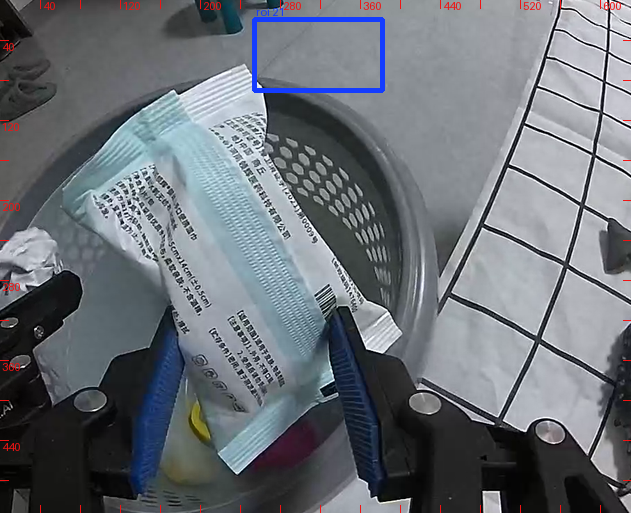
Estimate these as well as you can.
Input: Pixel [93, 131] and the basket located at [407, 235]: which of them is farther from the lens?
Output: Pixel [93, 131].
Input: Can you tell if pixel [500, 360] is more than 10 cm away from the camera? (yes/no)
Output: Yes.
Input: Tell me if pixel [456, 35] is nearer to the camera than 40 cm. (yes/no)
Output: No.
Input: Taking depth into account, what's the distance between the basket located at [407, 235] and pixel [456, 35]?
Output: 101.9 cm.
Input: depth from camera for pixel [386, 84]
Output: 90.0 cm.
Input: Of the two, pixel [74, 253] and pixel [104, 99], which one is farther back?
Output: Pixel [104, 99].
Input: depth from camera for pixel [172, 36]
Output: 115.7 cm.
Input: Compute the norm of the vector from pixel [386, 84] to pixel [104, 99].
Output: 78.3 cm.
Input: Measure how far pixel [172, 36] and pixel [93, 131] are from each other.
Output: 112.6 cm.
